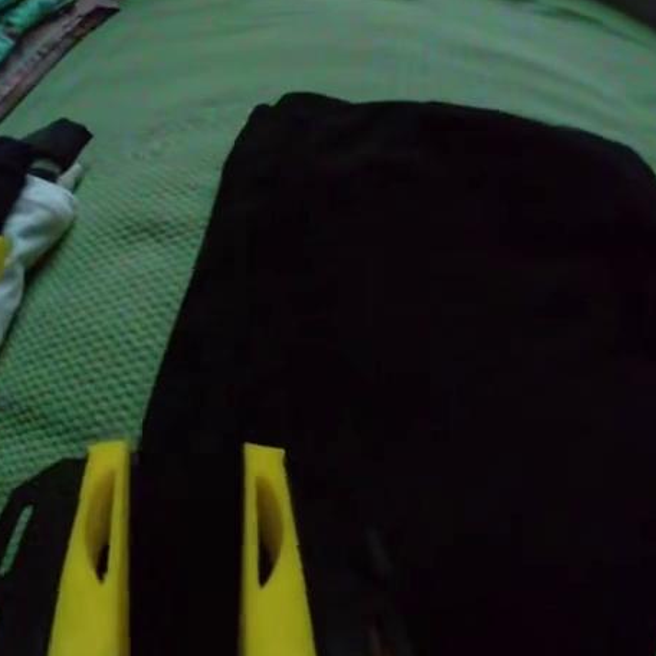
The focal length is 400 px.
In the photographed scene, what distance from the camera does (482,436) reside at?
0.597ft

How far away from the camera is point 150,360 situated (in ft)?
0.706

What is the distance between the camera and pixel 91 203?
288 millimetres

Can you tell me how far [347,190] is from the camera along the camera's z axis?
24.8 cm

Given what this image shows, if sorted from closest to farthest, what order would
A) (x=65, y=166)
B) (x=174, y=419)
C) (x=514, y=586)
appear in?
1. (x=514, y=586)
2. (x=174, y=419)
3. (x=65, y=166)

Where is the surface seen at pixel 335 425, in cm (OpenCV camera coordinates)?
(0.4, 4.3, 18.5)

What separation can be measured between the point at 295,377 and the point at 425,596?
117 millimetres

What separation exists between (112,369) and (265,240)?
0.116 metres

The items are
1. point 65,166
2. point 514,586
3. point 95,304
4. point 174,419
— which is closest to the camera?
point 514,586

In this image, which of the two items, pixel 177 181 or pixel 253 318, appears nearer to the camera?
pixel 253 318

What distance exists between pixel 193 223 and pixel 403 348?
0.159 meters

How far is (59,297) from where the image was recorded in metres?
0.241

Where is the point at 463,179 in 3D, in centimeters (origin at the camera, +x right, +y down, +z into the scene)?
(8.6, -9.3, 25.0)

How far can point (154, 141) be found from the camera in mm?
327

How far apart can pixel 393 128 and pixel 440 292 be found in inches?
4.93

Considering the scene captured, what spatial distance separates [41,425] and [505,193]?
317 mm

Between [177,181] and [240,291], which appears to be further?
[177,181]

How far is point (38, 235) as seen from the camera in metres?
0.243

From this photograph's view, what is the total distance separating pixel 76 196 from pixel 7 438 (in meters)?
0.210

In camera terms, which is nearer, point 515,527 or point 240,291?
point 515,527

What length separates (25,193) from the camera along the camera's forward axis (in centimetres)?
24.8

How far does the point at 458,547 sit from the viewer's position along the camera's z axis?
0.525 ft

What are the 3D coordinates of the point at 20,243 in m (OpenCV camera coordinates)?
(-0.203, -0.075, 0.232)
